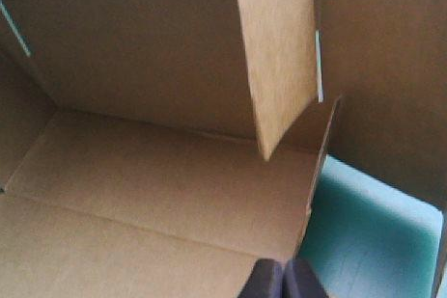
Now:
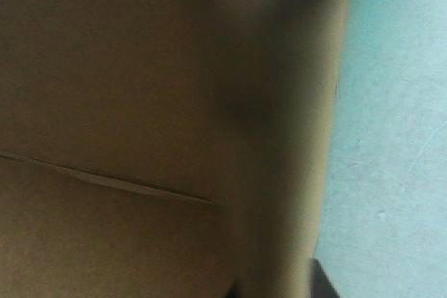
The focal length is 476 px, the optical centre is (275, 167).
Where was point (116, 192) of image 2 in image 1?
[189, 166]
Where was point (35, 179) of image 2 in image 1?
[147, 167]
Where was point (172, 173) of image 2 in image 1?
[217, 151]
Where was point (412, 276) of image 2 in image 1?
[345, 179]
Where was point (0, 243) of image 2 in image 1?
[137, 198]
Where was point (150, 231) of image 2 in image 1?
[211, 180]
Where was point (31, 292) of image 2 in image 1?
[159, 216]
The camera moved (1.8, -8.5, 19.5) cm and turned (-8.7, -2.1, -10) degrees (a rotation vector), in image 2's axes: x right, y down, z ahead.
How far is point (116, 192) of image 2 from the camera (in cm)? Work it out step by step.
In image 1: (189, 166)
Lens distortion: small
With the camera's turn undone = (189, 166) rotated by (8.7, 2.1, 10) degrees = (214, 80)
Parallax in y = 80 − 192 = -112 px
Pixels from centre = 80 − 167 = -87 px
Depth = (focal length × move down − pixels from centre × move ahead) ÷ parallax = (476 × (-8.5) − (-87) × 19.5) ÷ (-112) = (-4046 − (-1696.5)) ÷ (-112) = -2349.5 ÷ (-112) = 21.0 cm
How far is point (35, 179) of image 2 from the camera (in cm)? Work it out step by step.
In image 1: (147, 167)
Lens distortion: small
With the camera's turn undone = (147, 167) rotated by (8.7, 2.1, 10) degrees = (172, 74)
Parallax in x = 172 − 35 = 137 px
Pixels from centre = 172 − 275 = -103 px
Depth = (focal length × move right − pixels from centre × move ahead) ÷ parallax = (476 × 1.8 − (-103) × 19.5) ÷ 137 = (856.8 − (-2008.5)) ÷ 137 = 2865.3 ÷ 137 = 20.9 cm
